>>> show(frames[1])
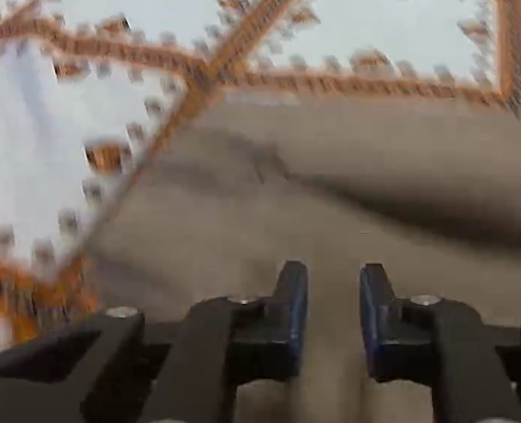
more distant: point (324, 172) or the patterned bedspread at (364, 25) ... the patterned bedspread at (364, 25)
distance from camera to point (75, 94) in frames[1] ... 327 mm
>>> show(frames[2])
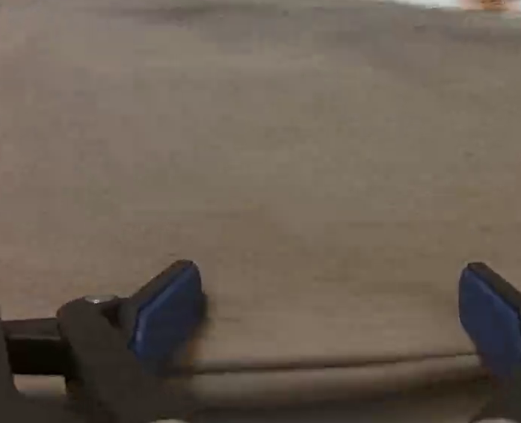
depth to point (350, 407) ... 137 mm
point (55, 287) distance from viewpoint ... 161 mm
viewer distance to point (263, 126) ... 203 mm
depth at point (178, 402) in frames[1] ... 72 mm
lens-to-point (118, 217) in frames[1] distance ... 186 mm
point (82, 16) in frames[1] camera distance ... 399 mm
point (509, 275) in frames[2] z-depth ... 157 mm
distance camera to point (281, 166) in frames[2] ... 191 mm
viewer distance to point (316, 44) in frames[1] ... 371 mm
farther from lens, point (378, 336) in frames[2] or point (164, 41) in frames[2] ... point (164, 41) in frames[2]
